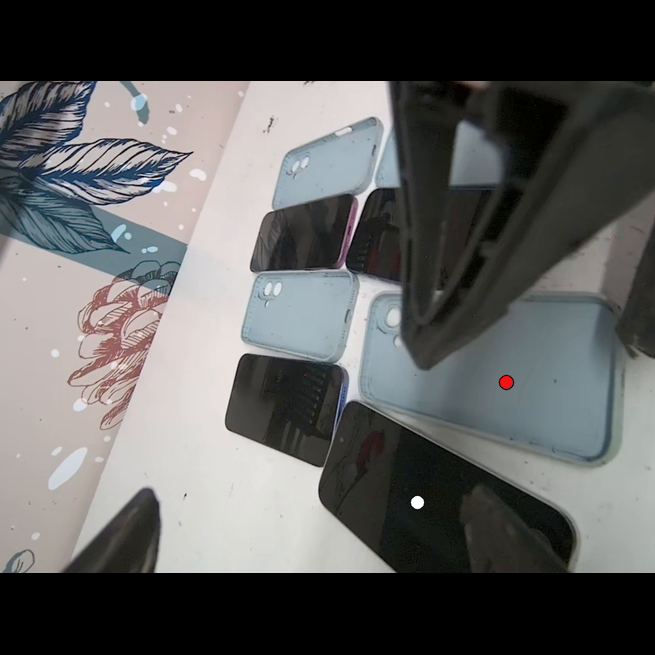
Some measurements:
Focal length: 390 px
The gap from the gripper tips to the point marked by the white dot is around 157 millimetres.
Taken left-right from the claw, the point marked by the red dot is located 109 millimetres right.
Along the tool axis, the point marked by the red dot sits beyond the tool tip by 107 millimetres.
